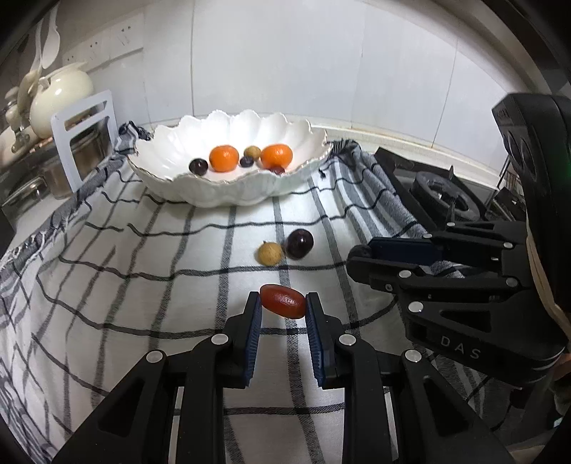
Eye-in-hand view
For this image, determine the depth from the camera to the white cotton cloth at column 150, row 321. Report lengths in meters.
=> 0.149
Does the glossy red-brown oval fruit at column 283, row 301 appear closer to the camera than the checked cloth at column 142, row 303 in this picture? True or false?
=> True
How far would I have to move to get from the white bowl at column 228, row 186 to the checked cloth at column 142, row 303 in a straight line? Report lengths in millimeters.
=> 133
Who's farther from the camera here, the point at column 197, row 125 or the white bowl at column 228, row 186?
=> point at column 197, row 125
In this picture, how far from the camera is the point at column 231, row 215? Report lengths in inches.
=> 9.8
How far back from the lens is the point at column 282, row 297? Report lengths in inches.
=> 4.6
